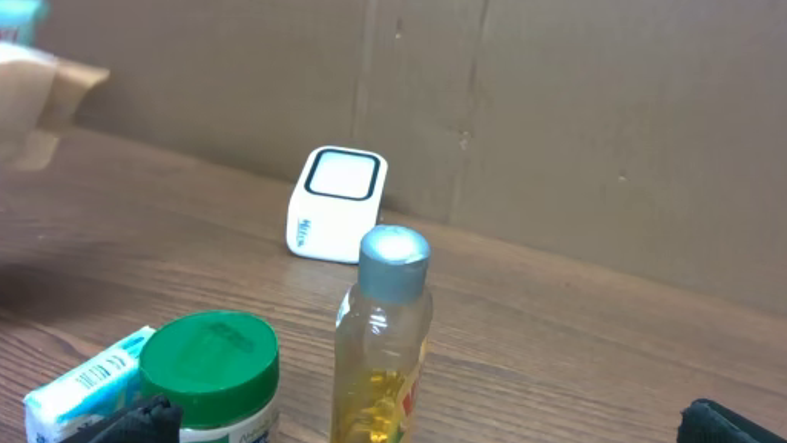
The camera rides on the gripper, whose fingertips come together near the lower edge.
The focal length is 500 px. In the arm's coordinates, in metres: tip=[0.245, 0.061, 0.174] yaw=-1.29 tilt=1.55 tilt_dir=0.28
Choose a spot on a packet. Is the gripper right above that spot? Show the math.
Packet: at (17, 59)
Going straight down, the gripper lands: below the picture
Offset right in the picture ≈ -0.241 m
Offset up in the picture ≈ 0.218 m
Picture right, in the arm's axes = (cos(yaw), sin(yaw)) = (cos(-1.29), sin(-1.29)) = (0.277, -0.961)
Picture up, in the arm's axes = (-sin(yaw), cos(yaw)) = (0.961, 0.277)
Move = offset right × picture right + offset up × picture up = -0.241 × (0.277, -0.961) + 0.218 × (0.961, 0.277) = (0.143, 0.292) m
Target = tip + move = (0.245, 0.061) + (0.143, 0.292) = (0.388, 0.353) m
Length of the move = √(0.143² + 0.292²) = 0.325 m
Lined up (within 0.02 m)? 0.325 ≥ 0.02, so no
